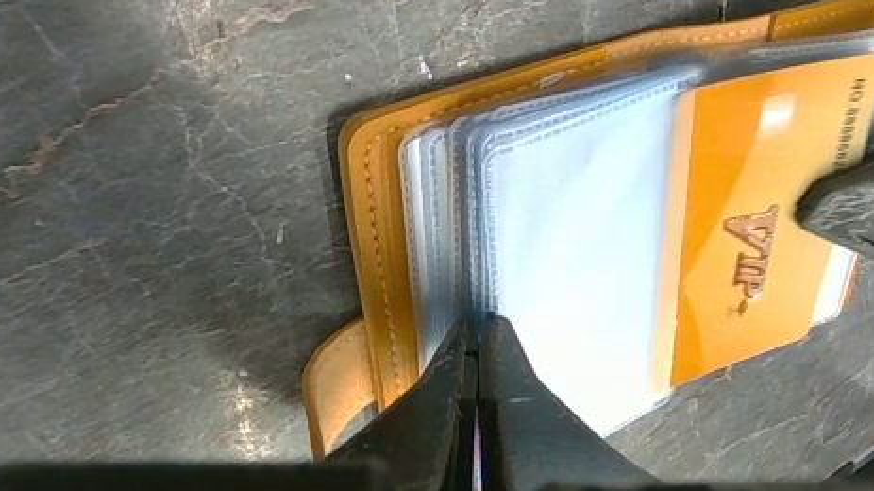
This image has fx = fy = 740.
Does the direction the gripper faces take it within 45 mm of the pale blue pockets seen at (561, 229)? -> Yes
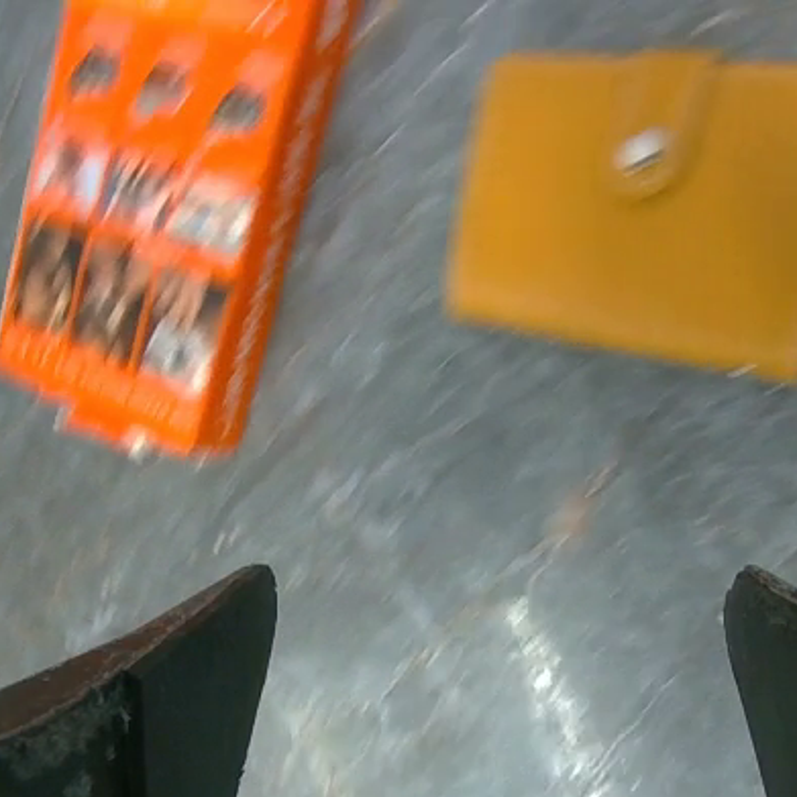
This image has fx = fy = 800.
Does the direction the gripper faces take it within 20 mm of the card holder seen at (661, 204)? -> No
